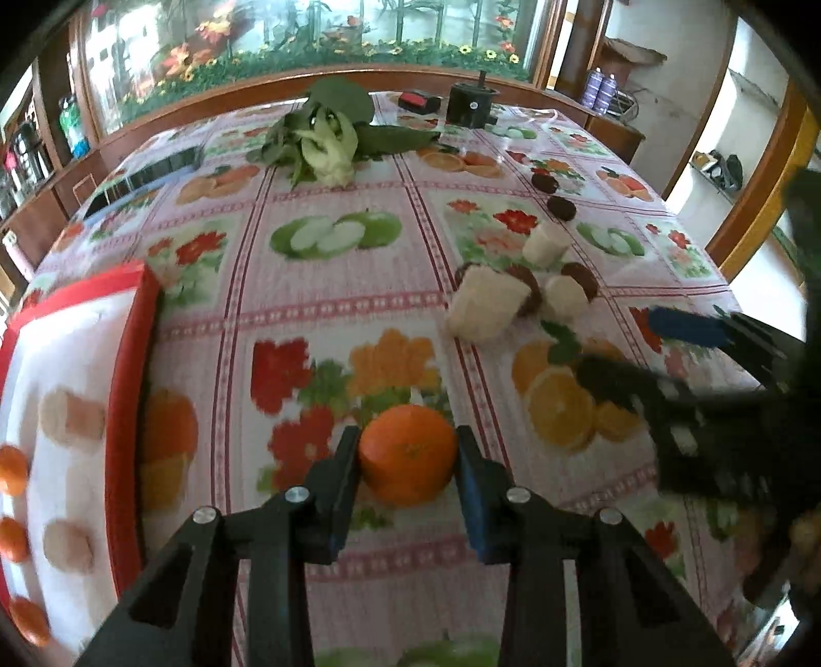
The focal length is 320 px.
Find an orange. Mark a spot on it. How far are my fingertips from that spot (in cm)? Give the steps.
Where the fingertips would meet: at (405, 435), depth ≈ 13.1 cm
Orange: at (409, 448), depth ≈ 9.5 cm
Ahead = object depth − fingertip depth = 9.5 − 13.1 = -3.6 cm
Right of the fingertips ≈ 0.1 cm
Down from the fingertips ≈ -0.5 cm
Total distance = √(ahead² + right² + down²) = √((-3.6)² + 0.1² + (-0.5)²) = 3.6 cm
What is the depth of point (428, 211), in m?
0.21
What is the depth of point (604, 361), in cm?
11.2
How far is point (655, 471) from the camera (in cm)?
12.6
